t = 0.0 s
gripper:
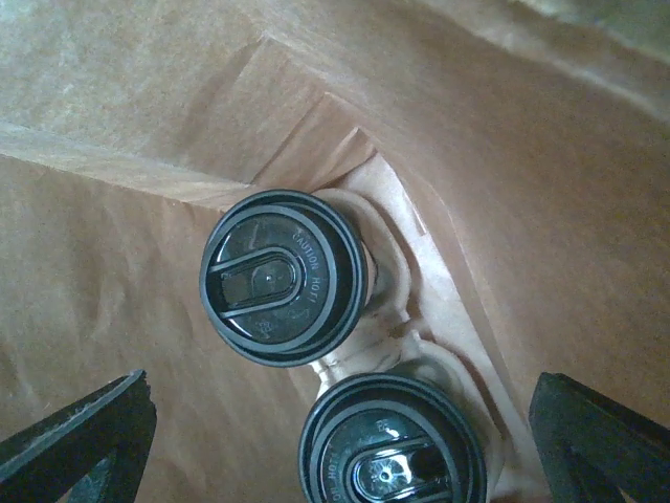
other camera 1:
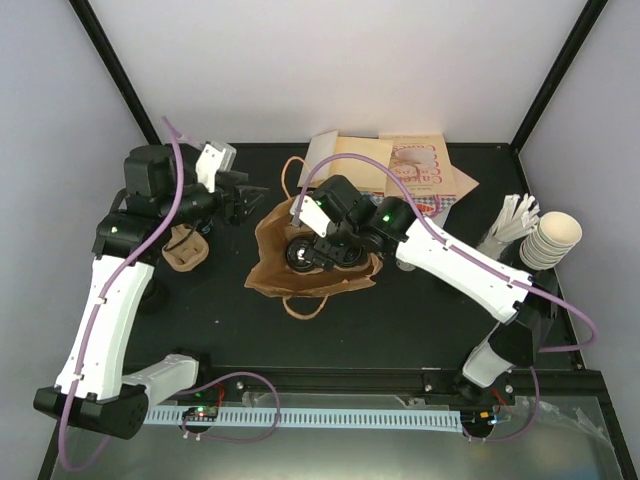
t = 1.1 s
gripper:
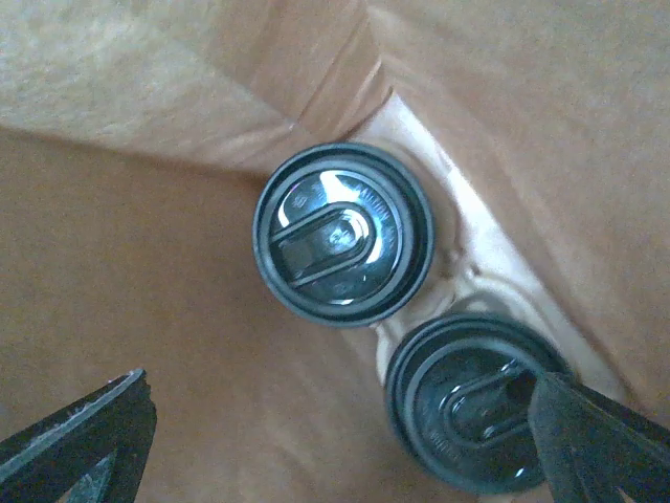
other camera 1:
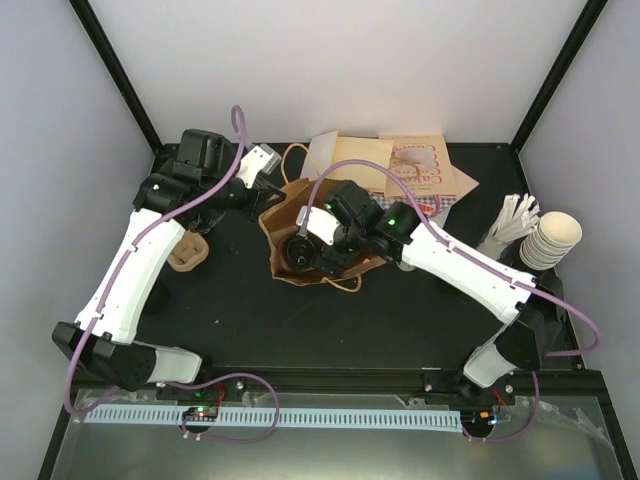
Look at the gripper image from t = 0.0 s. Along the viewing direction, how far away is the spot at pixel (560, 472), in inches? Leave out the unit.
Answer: 3.3
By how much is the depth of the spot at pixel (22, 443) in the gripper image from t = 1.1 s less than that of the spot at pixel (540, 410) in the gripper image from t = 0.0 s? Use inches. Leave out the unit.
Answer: 1.0
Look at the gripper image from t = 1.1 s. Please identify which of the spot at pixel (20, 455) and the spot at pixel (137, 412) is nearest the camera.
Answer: spot at pixel (20, 455)
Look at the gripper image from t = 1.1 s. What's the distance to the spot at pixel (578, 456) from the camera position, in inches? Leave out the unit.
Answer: 3.1
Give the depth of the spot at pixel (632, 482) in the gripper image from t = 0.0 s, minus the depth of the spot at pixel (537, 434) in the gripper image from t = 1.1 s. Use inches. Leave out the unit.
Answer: -1.1
